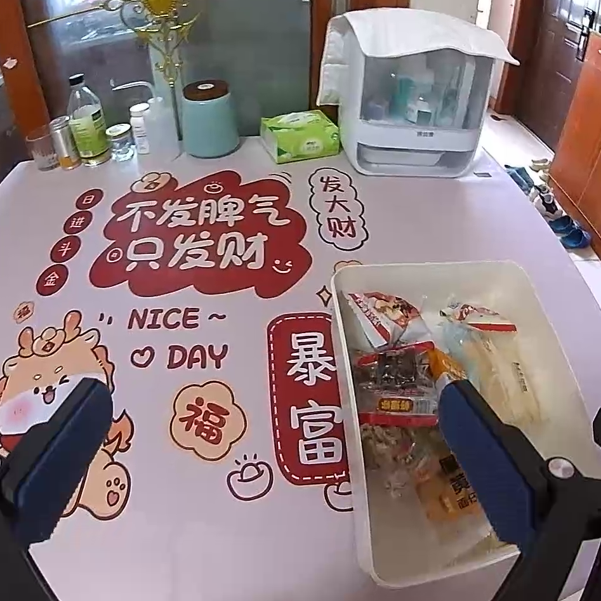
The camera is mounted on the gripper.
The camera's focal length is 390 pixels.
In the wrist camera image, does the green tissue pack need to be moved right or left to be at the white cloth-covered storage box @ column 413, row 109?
right
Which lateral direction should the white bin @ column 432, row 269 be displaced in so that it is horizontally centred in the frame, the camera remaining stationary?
left
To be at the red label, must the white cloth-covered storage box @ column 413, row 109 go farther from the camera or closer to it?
closer
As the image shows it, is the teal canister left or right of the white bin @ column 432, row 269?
left
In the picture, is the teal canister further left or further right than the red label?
left
